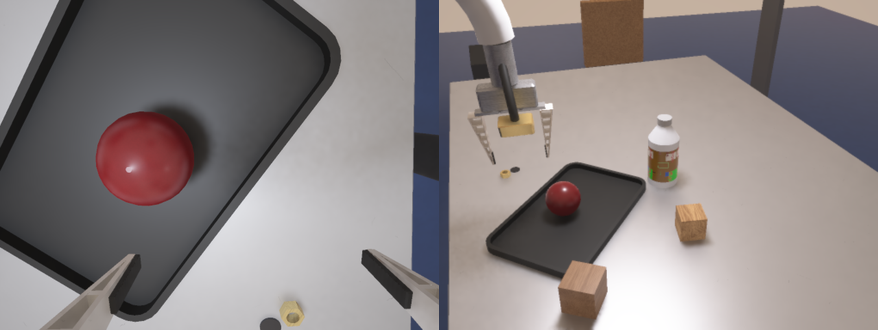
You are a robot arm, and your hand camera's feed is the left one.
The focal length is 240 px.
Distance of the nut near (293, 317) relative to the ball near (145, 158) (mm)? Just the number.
214
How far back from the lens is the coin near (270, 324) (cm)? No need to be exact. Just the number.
24
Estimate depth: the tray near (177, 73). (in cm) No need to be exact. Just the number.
19
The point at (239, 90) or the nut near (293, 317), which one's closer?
point at (239, 90)
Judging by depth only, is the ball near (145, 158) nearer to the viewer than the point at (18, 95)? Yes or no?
Yes.
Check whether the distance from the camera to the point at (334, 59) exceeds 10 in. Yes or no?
No.
